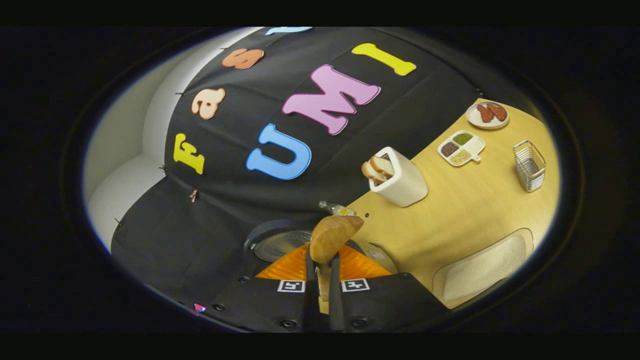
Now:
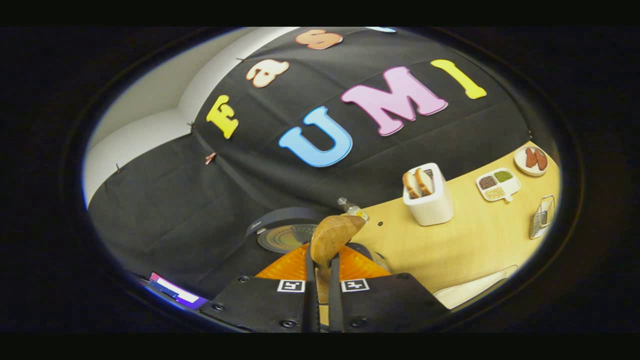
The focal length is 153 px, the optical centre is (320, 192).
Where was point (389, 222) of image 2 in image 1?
[374, 212]
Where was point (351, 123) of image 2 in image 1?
[301, 132]
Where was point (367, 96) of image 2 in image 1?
[304, 103]
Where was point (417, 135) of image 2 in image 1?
[365, 125]
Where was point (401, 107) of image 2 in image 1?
[338, 104]
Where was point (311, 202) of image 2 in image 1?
[300, 212]
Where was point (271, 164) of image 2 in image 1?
[248, 188]
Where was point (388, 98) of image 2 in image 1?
[323, 99]
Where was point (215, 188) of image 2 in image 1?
[209, 222]
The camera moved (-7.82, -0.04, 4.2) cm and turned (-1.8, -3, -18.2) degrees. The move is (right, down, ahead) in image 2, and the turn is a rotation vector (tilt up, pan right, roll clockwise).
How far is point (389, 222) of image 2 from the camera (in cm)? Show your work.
Match in image 1: (374, 212)
Lens distortion: too large to triangulate
Depth ≈ 62.1 cm
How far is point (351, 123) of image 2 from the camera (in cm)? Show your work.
Match in image 1: (301, 132)
Lens distortion: too large to triangulate
Depth ≈ 56.1 cm
